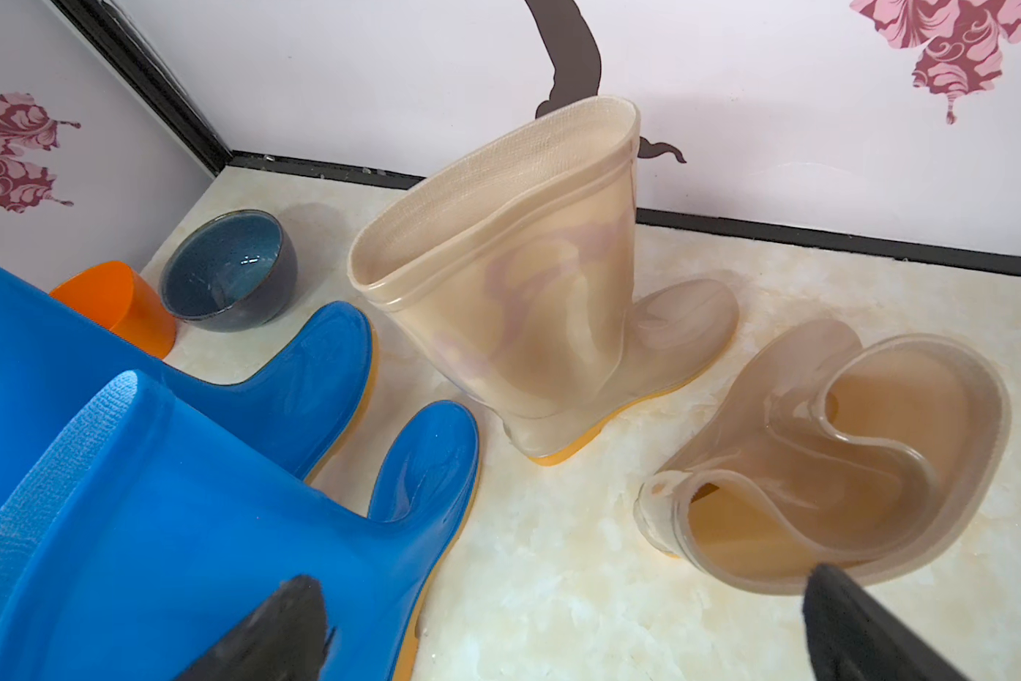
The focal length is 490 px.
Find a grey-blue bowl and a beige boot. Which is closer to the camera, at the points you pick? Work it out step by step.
Grey-blue bowl: at (233, 270), depth ~ 59.4 cm
Beige boot: at (496, 261), depth ~ 25.4 cm
Compare the depths: 25.4 < 59.4
Closer to the camera: beige boot
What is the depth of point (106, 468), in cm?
20.2
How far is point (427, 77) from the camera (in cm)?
55.9
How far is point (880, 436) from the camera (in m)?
0.179
